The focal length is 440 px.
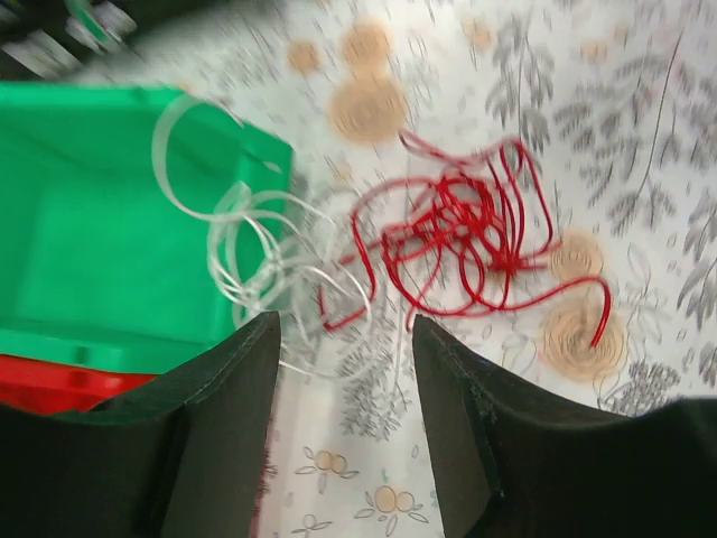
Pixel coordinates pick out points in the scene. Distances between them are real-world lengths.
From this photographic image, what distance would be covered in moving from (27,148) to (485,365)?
274 millimetres

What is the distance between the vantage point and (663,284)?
0.219 m

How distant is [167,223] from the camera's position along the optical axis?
0.261 m

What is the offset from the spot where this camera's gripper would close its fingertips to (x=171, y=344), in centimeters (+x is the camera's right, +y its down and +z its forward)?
(-7.7, 1.3, 4.3)

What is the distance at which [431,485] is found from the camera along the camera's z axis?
0.220m

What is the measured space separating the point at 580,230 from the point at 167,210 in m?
0.233

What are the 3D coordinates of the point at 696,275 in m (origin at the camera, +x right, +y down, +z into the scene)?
(0.174, 0.001, 0.218)

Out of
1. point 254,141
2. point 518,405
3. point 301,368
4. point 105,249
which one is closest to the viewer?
point 518,405

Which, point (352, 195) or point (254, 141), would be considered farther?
point (352, 195)

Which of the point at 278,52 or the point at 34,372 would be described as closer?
the point at 34,372

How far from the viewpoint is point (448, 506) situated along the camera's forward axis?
9.4cm

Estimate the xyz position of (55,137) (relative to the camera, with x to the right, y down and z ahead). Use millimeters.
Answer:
(-154, -71, 227)

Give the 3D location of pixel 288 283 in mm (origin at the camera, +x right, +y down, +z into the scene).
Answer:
(-34, 6, 247)

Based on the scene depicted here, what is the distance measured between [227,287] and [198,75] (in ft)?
0.516

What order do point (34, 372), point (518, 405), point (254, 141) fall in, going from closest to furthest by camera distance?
point (518, 405) → point (34, 372) → point (254, 141)

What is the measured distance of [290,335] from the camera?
0.795 feet

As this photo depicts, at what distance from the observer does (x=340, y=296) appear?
242 millimetres

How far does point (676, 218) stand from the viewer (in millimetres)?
223

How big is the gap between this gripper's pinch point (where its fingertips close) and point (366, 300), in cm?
9.1

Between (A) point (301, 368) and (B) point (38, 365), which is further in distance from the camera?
(A) point (301, 368)

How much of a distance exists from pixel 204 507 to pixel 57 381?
13.5 cm

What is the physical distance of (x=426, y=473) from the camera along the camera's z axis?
22.2cm

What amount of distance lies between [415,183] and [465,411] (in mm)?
182

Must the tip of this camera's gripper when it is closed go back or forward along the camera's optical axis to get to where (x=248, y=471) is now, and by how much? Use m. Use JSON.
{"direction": "back", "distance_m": 0.046}

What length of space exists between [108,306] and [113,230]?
4.6 cm

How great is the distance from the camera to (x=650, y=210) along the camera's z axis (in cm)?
22.6

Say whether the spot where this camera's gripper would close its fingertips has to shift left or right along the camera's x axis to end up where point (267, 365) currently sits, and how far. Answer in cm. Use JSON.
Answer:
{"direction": "left", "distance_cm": 2.2}
